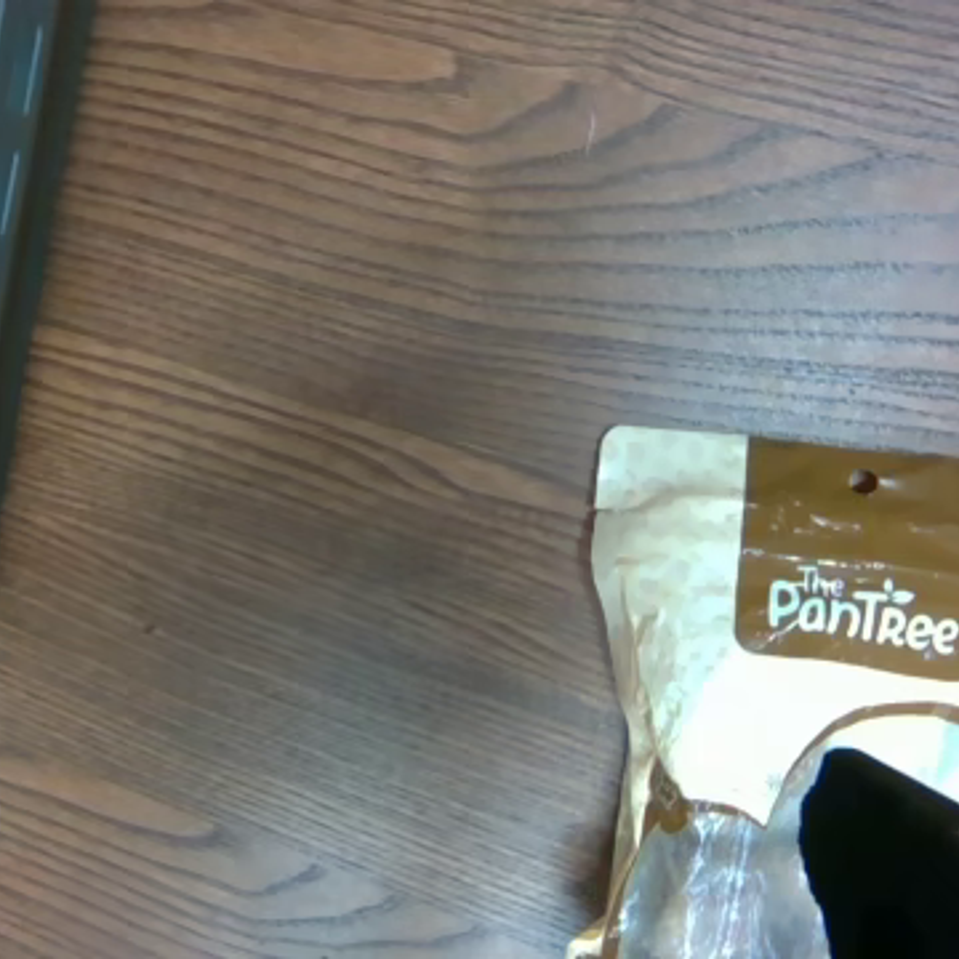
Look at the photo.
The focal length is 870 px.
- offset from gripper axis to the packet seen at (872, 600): right: 13.9 centimeters, down: 6.7 centimeters
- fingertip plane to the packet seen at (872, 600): 13.6 centimeters
